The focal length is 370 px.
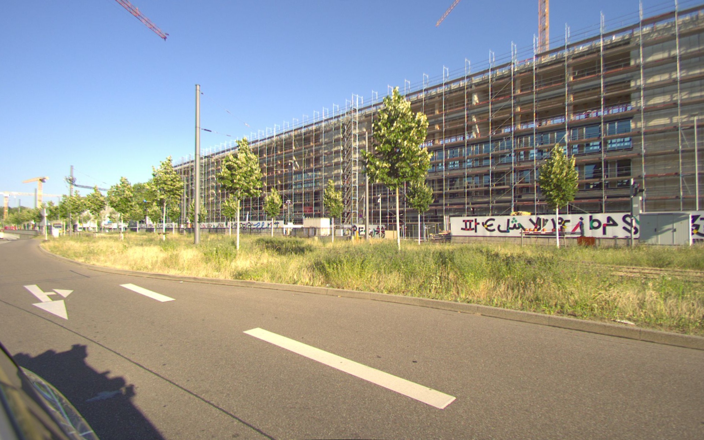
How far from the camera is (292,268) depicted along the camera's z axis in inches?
396

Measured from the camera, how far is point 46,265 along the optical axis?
14128mm

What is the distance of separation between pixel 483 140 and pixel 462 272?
3979 centimetres

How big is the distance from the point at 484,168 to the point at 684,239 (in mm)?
27466

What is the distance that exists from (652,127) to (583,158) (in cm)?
601

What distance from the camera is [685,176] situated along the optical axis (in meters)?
32.6

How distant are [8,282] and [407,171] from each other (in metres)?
11.6

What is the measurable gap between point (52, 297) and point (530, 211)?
43.6 m

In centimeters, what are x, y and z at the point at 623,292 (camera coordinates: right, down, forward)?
(487, 126, 642)

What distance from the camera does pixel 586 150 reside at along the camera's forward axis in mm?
36469

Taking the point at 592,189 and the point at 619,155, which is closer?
the point at 619,155

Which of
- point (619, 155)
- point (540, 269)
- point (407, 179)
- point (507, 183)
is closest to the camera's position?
point (540, 269)

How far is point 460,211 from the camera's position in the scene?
47.7 metres

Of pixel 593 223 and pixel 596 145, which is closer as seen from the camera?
pixel 593 223

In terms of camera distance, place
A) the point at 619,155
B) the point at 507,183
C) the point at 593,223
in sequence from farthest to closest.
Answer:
the point at 507,183, the point at 619,155, the point at 593,223

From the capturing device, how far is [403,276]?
8448 mm

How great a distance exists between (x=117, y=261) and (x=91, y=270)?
100 centimetres

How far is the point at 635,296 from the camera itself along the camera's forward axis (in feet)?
19.3

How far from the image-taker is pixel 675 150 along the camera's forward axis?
3185 cm

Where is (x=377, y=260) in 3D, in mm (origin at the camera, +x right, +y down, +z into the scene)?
(740, 971, 8863)

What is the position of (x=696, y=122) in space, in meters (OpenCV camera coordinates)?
(29.63, -7.91, 30.94)

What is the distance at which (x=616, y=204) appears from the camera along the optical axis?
36.0 metres

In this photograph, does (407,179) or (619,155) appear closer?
(407,179)
